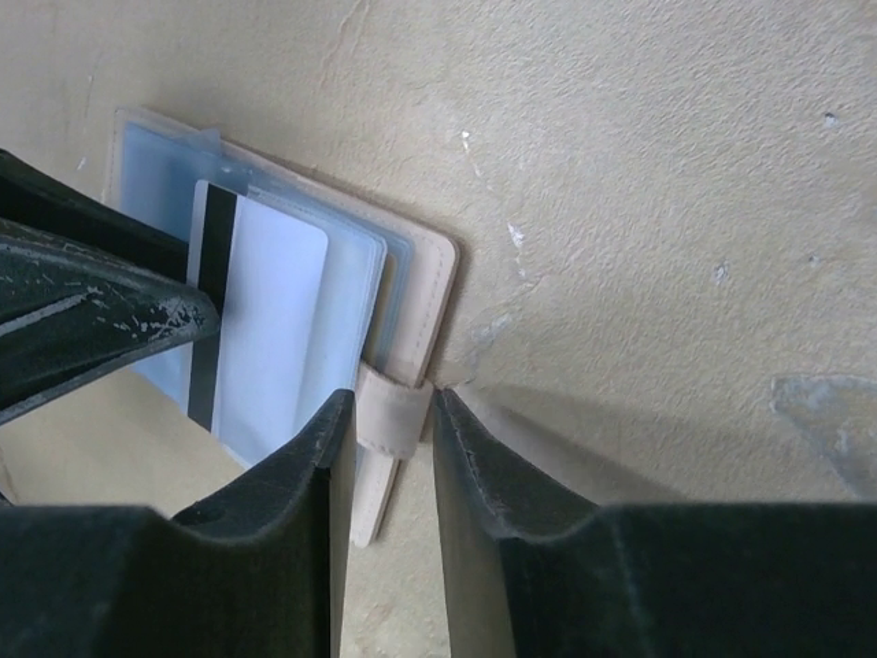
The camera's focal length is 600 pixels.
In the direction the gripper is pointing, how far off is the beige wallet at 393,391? 0.4 inches
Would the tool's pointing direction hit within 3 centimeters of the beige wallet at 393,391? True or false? true
